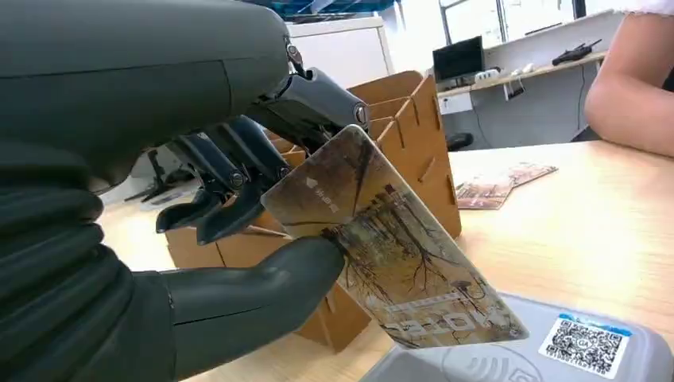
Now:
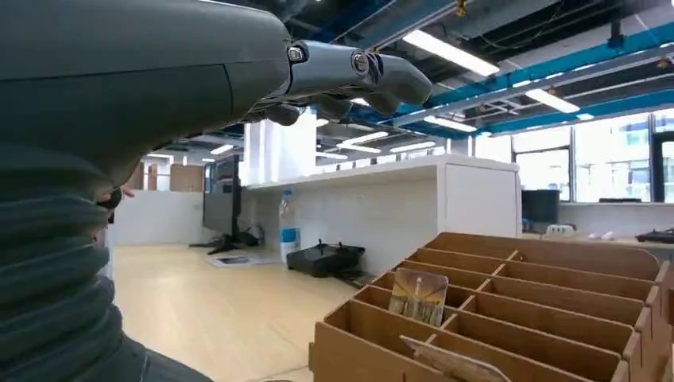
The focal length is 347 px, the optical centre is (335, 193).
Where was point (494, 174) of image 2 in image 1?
[351, 33]
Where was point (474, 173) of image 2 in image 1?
[326, 37]
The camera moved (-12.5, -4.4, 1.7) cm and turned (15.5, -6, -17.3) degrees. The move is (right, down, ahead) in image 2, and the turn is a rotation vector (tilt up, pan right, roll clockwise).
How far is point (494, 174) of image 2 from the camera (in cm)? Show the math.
Match in image 1: (351, 33)
Lens distortion: small
With the camera's turn undone = (351, 33) rotated by (-15.5, 6, 17.3) degrees = (415, 150)
Disparity in x = 415 − 494 = -79 px
Pixels from centre = 415 − 335 = 80 px
Depth = (focal length × move right − pixels from centre × move ahead) / disparity = (347 × (-12.5) − 80 × 1.7) / (-79) = (-4337.5 − 136) / (-79) = -4473.5 / (-79) = 56.6 cm
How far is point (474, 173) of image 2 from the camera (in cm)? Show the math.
Match in image 1: (326, 37)
Lens distortion: small
With the camera's turn undone = (326, 37) rotated by (-15.5, 6, 17.3) degrees = (392, 147)
Disparity in x = 392 − 474 = -82 px
Pixels from centre = 392 − 335 = 57 px
Depth = (focal length × move right − pixels from centre × move ahead) / disparity = (347 × (-12.5) − 57 × 1.7) / (-82) = (-4337.5 − 96.9) / (-82) = -4434.4 / (-82) = 54.1 cm
